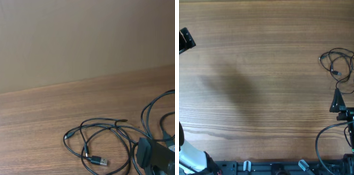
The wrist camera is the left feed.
State the lateral offset of the USB plug at 99,160 with respect to the gripper tips.
[A] 62 millimeters to the left [B] 62 millimeters to the right
[B] 62 millimeters to the right
Estimate how far from the lens the USB plug at 99,160 is.
[A] 284 millimeters [B] 911 millimeters [C] 1631 millimeters [D] 509 millimeters
[A] 284 millimeters
in the cam frame, jaws up or down toward the USB plug at 99,160
[A] up [B] down
[B] down
